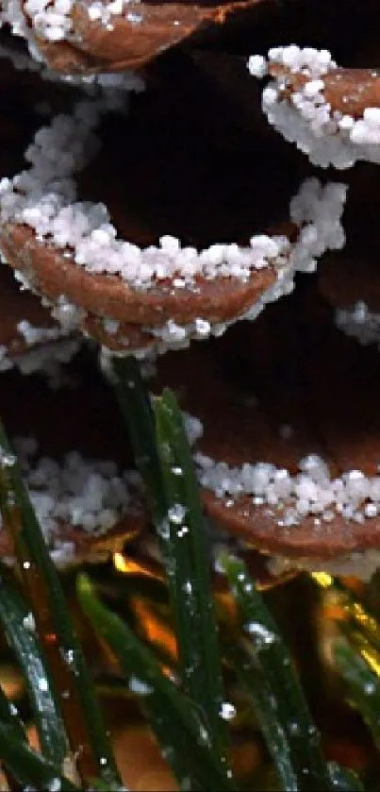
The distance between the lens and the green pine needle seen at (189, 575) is 3.4 inches.
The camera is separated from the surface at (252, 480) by 3.7 inches.
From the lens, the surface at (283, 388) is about 3.9 inches away.
